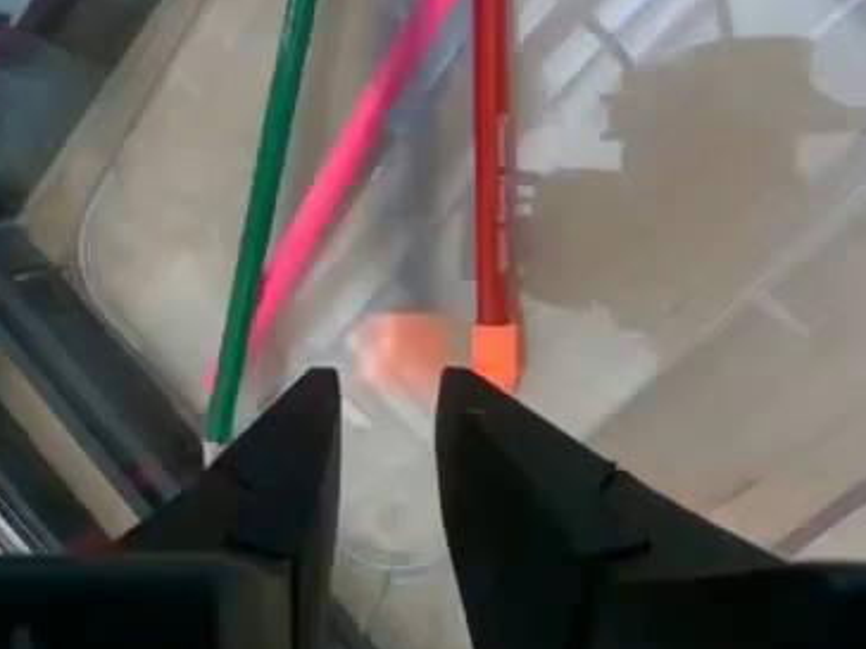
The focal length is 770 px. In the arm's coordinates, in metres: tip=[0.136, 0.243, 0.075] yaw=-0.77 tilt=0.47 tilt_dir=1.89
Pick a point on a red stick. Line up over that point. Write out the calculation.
Red stick: pixel (491, 105)
Going straight down, the gripper lands at: (501, 318)
Gap right in the image: about -0.004 m
Gap up in the image: about 0.049 m
Image right, in the arm's axes = (cos(yaw), sin(yaw)) = (cos(-0.77), sin(-0.77)) = (0.718, -0.696)
Image up, in the arm's axes = (-sin(yaw), cos(yaw)) = (0.696, 0.718)
Move = gap right * image right + gap up * image up = -0.004 * (0.718, -0.696) + 0.049 * (0.696, 0.718) = (0.031, 0.038) m
New position = tip + move = (0.136, 0.243) + (0.031, 0.038) = (0.167, 0.281) m
Length of the move = sqrt(0.031^2 + 0.038^2) = 0.049 m
Already lined up (within 0.02 m)? 0.049 >= 0.02, so no
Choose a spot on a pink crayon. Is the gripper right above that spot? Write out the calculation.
Pink crayon: pixel (386, 93)
Going straight down, the gripper lands at: (501, 318)
Gap right in the image: about -0.030 m
Gap up in the image: about 0.052 m
Image right, in the arm's axes = (cos(yaw), sin(yaw)) = (cos(-0.77), sin(-0.77)) = (0.718, -0.696)
Image up, in the arm's axes = (-sin(yaw), cos(yaw)) = (0.696, 0.718)
Move = gap right * image right + gap up * image up = -0.030 * (0.718, -0.696) + 0.052 * (0.696, 0.718) = (0.015, 0.058) m
New position = tip + move = (0.136, 0.243) + (0.015, 0.058) = (0.151, 0.301) m
Length of the move = sqrt(0.015^2 + 0.058^2) = 0.060 m
Lined up (within 0.02 m)? 0.060 >= 0.02, so no
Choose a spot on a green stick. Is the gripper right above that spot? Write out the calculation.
Green stick: pixel (279, 105)
Going straight down, the gripper lands at: (501, 318)
Gap right in the image: about -0.057 m
Gap up in the image: about 0.050 m
Image right, in the arm's axes = (cos(yaw), sin(yaw)) = (cos(-0.77), sin(-0.77)) = (0.718, -0.696)
Image up, in the arm's axes = (-sin(yaw), cos(yaw)) = (0.696, 0.718)
Move = gap right * image right + gap up * image up = -0.057 * (0.718, -0.696) + 0.050 * (0.696, 0.718) = (-0.006, 0.076) m
New position = tip + move = (0.136, 0.243) + (-0.006, 0.076) = (0.130, 0.319) m
Length of the move = sqrt((-0.006)^2 + 0.076^2) = 0.076 m
Lined up (within 0.02 m)? 0.076 >= 0.02, so no
